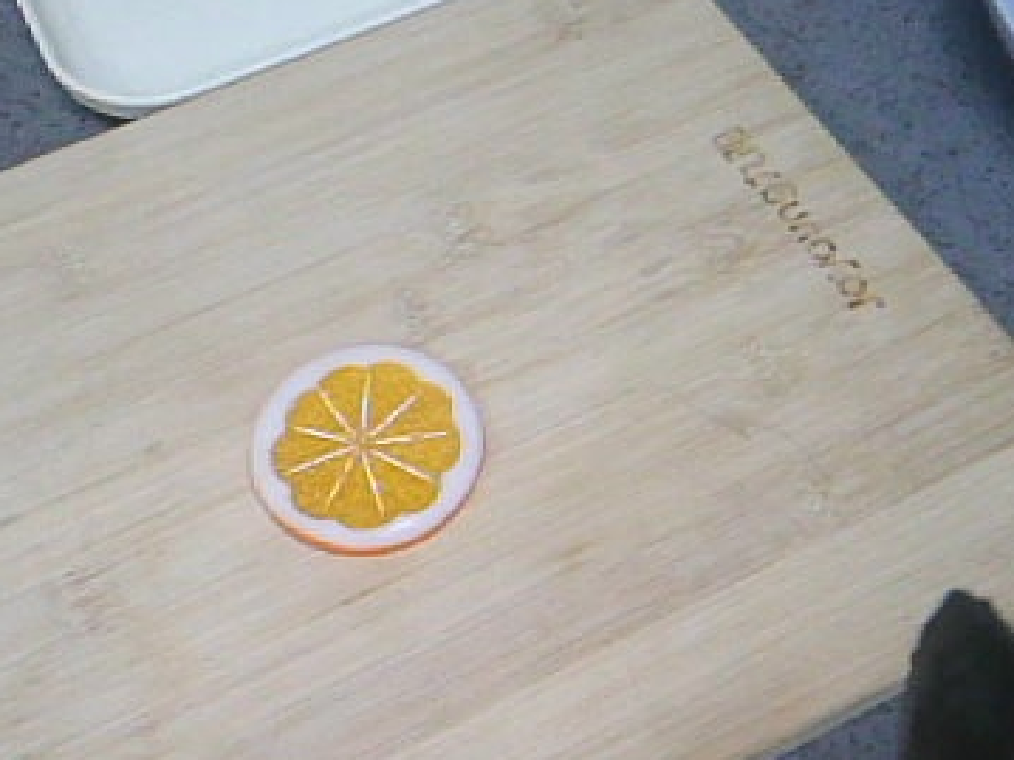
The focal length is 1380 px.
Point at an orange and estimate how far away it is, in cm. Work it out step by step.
Location: (368, 444)
Opposite edges: (255, 449), (481, 449)
Size in the image = 481 − 255 = 226 px
True size ≈ 5.5 cm
Distance = focal length × true size ÷ size in the image = 1380 × 5.5 ÷ 226 = 33.6 cm
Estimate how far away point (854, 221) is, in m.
0.36
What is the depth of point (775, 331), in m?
0.35
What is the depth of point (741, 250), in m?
0.36
